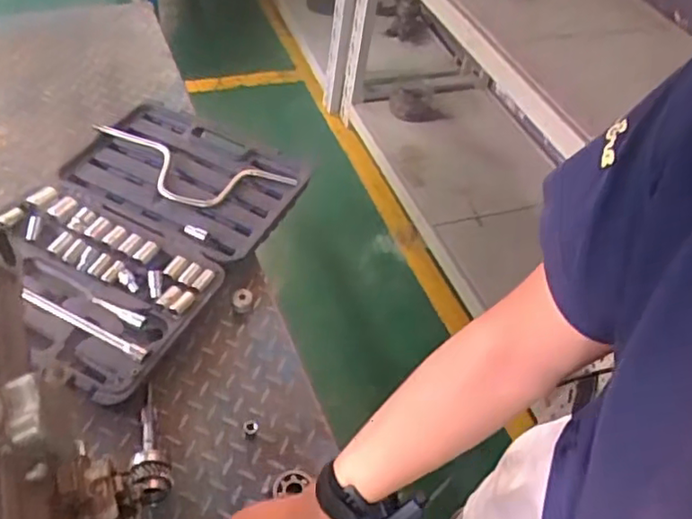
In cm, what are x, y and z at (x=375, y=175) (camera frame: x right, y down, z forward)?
(11.2, -31.8, 237.1)

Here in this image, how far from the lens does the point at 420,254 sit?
6.909 feet

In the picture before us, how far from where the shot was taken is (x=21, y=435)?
17.76 inches

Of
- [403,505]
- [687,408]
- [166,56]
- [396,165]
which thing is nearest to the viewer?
[687,408]

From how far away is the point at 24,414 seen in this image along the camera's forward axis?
0.460 meters

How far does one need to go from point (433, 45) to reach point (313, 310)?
53.90 inches

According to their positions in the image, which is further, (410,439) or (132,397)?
(132,397)

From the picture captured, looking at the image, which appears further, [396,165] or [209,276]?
[396,165]

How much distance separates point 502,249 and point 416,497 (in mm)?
1600

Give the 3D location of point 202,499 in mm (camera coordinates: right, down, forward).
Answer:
(-178, 297, 771)

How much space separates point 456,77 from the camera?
2.615 metres

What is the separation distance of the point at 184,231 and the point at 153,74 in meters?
0.504

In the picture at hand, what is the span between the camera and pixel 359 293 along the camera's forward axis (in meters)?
2.026

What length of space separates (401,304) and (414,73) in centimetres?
111.7

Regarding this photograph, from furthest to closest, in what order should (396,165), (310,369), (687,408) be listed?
1. (396,165)
2. (310,369)
3. (687,408)

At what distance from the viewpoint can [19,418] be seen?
458 mm

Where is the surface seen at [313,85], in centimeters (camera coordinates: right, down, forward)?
(-13.7, -73.2, 263.1)

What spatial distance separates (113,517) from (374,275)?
1.458 meters

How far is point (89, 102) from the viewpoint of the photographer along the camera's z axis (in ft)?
4.179

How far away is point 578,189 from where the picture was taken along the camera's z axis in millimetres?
391

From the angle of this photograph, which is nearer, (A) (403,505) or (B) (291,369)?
(A) (403,505)

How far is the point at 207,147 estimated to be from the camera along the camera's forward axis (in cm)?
119.2

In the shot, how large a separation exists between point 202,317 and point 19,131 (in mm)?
615
